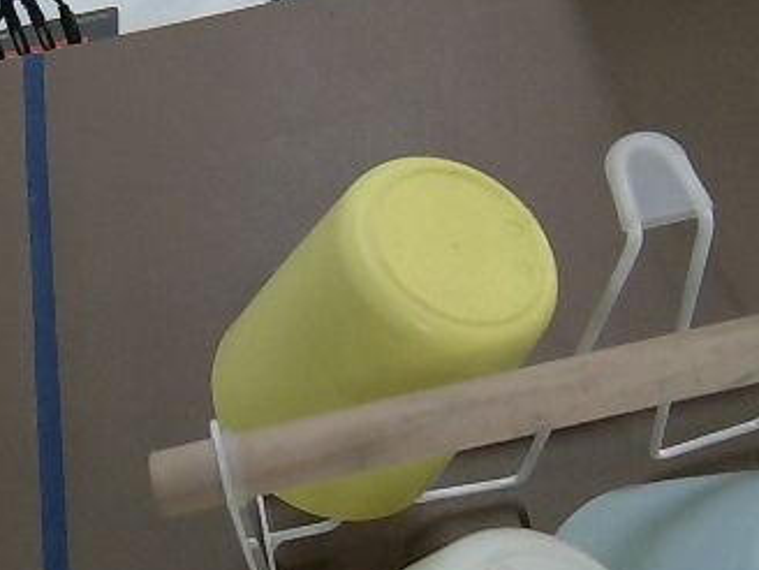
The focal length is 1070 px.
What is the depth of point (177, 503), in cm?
21.2
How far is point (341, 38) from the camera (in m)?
0.486
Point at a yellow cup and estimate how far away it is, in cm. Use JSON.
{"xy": [422, 288], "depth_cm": 24.4}
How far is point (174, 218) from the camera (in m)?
0.457
